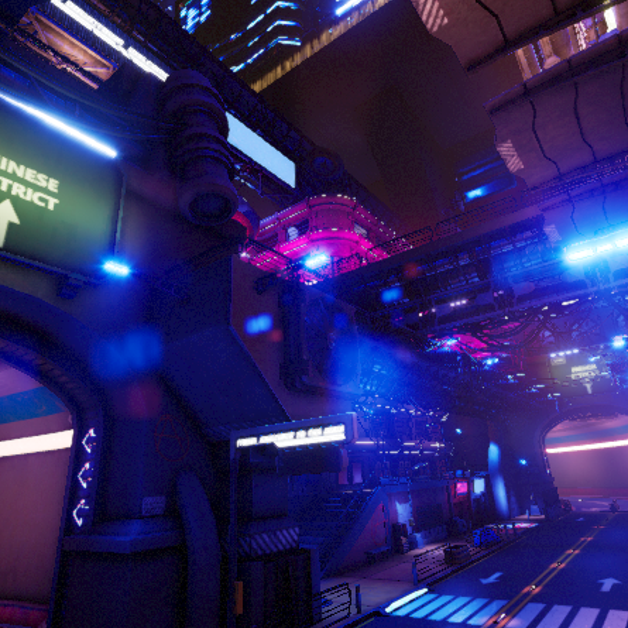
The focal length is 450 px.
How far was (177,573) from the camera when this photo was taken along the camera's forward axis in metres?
17.0

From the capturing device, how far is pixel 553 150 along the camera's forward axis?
35.5 feet

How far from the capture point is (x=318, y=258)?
15725 mm

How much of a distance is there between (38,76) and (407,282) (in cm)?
2239

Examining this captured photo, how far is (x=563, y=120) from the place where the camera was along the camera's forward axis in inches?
390

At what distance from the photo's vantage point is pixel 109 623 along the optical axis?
1568 cm

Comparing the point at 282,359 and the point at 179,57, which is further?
the point at 179,57

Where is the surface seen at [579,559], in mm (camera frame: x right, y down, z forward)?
(16511, 15219, 27488)

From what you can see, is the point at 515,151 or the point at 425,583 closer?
the point at 515,151

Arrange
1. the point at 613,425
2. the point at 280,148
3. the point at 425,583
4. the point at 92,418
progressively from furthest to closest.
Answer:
the point at 613,425, the point at 280,148, the point at 425,583, the point at 92,418

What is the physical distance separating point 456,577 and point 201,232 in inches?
921

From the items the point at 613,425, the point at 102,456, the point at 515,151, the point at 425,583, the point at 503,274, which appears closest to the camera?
the point at 515,151

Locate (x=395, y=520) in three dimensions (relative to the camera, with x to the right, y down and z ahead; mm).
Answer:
(6401, 15889, 34847)

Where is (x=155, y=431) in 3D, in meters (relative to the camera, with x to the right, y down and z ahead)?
(-6.18, 4.61, 18.20)

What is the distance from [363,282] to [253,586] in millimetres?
20004

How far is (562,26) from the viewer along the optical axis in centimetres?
745

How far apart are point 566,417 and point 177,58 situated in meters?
59.6

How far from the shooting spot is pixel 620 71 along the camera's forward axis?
8.67m

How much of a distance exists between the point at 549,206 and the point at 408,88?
242ft

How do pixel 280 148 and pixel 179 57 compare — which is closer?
pixel 179 57

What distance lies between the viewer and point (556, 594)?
67.0 feet

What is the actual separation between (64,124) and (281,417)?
13441 millimetres

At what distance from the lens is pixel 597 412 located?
5573 centimetres
